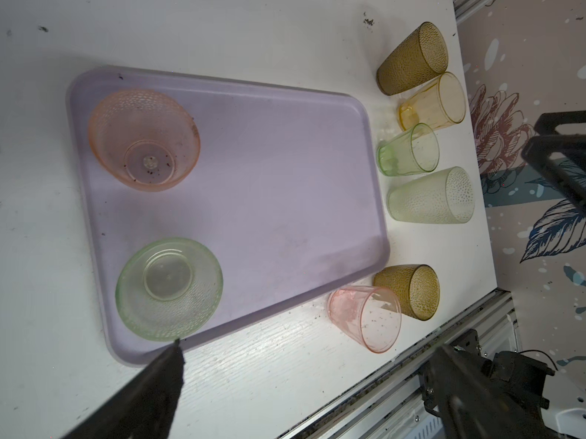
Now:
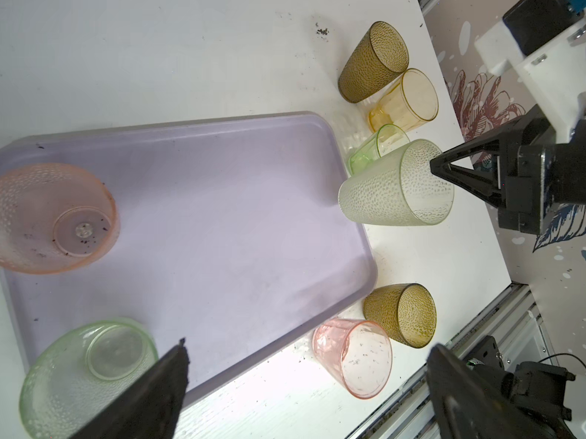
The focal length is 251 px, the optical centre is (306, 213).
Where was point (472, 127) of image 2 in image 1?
[484, 140]
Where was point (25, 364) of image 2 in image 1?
[95, 272]
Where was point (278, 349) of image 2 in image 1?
[301, 302]
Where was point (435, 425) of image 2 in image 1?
[419, 396]
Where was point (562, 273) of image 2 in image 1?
[543, 285]
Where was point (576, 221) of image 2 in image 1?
[564, 239]
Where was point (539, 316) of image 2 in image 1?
[515, 321]
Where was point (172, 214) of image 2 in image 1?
[225, 164]
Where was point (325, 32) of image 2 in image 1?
[371, 22]
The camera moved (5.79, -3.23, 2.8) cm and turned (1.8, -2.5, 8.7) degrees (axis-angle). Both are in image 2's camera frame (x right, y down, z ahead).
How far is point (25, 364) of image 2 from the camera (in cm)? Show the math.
In image 1: (95, 272)
Lens distortion: small, but non-square pixels can throw off triangulation
Depth ≈ 20.8 cm
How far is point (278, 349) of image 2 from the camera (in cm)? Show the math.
In image 1: (301, 302)
Lens distortion: small, but non-square pixels can throw off triangulation
Depth ≈ 29.9 cm
